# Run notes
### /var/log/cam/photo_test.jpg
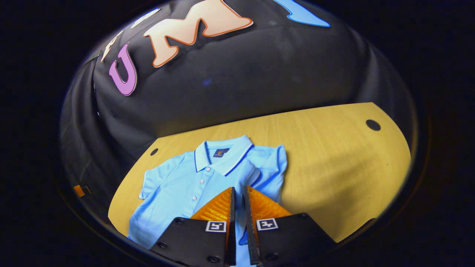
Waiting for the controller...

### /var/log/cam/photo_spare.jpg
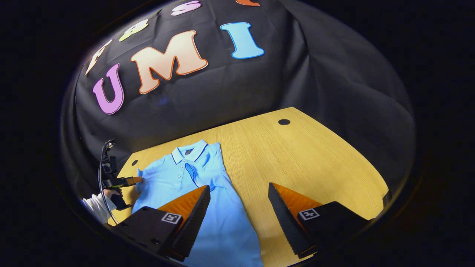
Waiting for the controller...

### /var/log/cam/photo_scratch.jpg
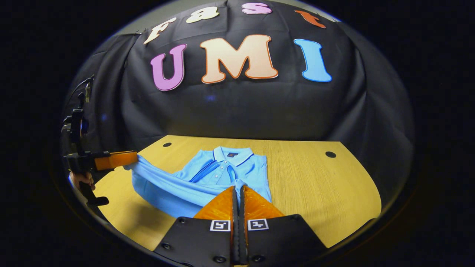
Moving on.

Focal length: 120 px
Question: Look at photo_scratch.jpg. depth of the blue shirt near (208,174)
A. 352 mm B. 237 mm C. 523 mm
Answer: A.

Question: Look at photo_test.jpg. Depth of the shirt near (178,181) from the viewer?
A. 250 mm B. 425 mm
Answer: A.

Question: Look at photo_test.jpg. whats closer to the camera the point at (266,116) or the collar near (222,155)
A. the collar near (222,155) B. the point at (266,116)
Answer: A.

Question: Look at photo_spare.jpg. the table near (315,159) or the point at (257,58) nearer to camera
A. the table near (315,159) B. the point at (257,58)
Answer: A.

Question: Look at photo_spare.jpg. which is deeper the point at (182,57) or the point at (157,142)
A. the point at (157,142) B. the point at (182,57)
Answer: A.

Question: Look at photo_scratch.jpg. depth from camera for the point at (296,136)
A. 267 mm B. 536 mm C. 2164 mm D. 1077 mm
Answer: B.

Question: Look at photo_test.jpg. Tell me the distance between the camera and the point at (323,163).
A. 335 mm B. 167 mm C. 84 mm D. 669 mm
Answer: B.

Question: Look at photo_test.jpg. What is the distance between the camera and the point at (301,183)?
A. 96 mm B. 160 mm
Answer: B.

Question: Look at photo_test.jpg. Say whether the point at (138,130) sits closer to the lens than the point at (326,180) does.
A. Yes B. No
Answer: B.

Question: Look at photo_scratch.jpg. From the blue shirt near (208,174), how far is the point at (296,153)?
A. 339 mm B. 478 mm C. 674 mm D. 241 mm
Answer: A.

